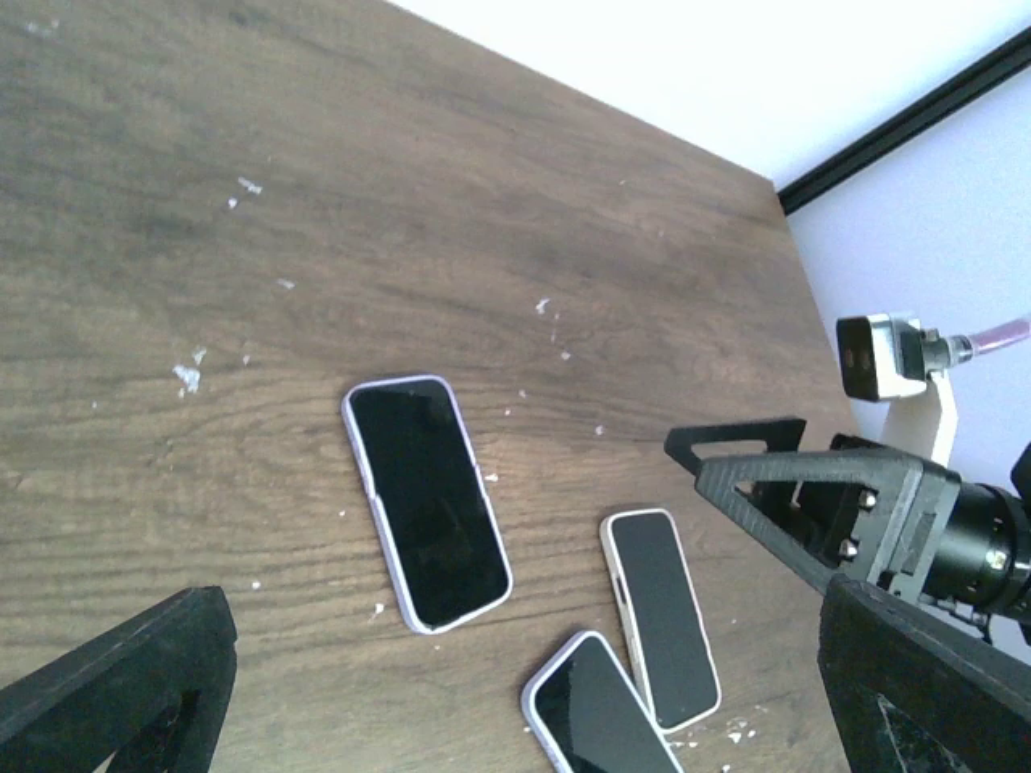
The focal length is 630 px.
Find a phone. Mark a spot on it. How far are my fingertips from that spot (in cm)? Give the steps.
Where the fingertips would meet: pixel (526, 622), depth ≈ 9.5 cm
Phone: pixel (406, 430), depth ≈ 39.2 cm
Ahead = object depth - fingertip depth = 39.2 - 9.5 = 29.7 cm
Right of the fingertips ≈ -7.2 cm
Down from the fingertips ≈ -1.1 cm
Distance = sqrt(ahead^2 + right^2 + down^2) = sqrt(29.7^2 + (-7.2)^2 + (-1.1)^2) = 30.6 cm
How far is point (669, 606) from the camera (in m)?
0.469
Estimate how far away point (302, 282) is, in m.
0.399
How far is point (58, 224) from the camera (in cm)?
32.6
